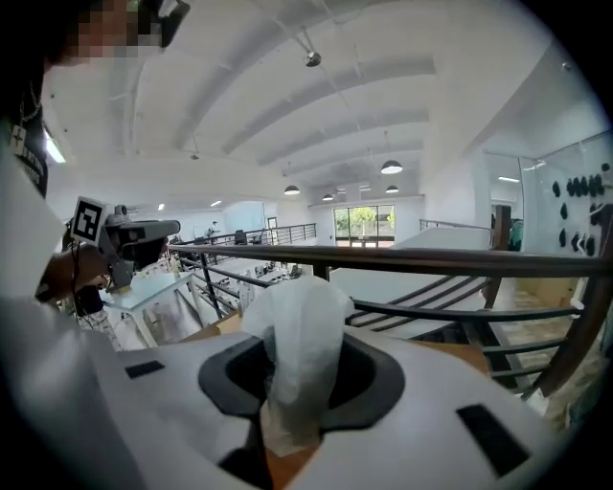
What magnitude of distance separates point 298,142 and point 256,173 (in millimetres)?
1975

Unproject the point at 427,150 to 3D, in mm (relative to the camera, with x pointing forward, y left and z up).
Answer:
(3018, -3586, 2877)

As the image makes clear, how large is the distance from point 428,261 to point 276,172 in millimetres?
6169

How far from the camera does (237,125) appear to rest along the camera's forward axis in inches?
105.39

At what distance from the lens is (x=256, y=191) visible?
5.028 metres

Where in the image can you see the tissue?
[297, 329]

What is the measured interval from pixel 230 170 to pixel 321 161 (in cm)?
325.3

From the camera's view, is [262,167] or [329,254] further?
[262,167]

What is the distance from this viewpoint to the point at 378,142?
11.722 ft

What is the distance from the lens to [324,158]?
15.676 ft

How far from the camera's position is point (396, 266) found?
1.399 ft

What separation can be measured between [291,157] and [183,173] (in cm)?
352.6

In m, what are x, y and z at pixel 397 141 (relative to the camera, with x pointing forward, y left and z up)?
(3.378, -2.812, 3.279)

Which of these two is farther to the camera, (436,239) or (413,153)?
(413,153)

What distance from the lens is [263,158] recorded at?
460.2 cm

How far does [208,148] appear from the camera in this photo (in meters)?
3.254

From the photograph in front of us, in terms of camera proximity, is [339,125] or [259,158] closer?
[339,125]

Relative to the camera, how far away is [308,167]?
516.9cm
